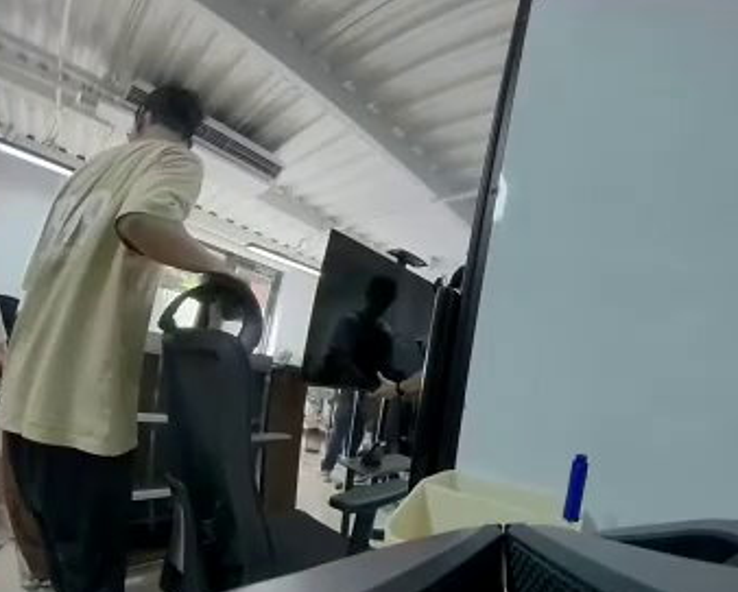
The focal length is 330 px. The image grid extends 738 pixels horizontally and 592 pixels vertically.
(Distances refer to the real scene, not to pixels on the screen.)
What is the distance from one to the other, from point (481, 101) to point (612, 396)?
2416 millimetres

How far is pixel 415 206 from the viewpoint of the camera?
3.465 meters

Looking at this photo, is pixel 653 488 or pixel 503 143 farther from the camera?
pixel 503 143

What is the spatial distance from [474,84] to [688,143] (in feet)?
7.087

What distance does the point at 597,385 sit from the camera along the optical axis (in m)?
0.206

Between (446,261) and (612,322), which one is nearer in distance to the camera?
(612,322)

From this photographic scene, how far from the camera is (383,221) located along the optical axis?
3889 mm

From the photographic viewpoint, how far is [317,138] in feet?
9.756

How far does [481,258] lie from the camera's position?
1.022 feet

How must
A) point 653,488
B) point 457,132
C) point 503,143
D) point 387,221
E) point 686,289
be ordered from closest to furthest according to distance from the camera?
1. point 653,488
2. point 686,289
3. point 503,143
4. point 457,132
5. point 387,221

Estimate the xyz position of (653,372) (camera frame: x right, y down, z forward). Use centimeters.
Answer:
(21.1, 5.0, 18.1)

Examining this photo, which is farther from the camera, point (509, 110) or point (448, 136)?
point (448, 136)

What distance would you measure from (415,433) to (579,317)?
179 millimetres

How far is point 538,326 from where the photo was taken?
0.254 metres

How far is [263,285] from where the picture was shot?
16.304ft

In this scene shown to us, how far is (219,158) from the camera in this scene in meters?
2.827

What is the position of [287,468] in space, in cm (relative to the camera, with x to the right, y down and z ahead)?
(-45.4, 82.6, 157.5)

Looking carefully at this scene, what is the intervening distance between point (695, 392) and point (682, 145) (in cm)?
24.9

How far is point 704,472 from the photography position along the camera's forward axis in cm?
12.9

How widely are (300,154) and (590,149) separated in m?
3.300

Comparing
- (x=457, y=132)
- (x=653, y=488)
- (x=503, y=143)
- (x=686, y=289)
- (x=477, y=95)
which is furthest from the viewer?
(x=457, y=132)

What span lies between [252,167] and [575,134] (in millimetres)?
3095

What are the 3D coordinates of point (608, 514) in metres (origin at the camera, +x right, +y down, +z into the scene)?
(0.169, 0.162, 0.164)
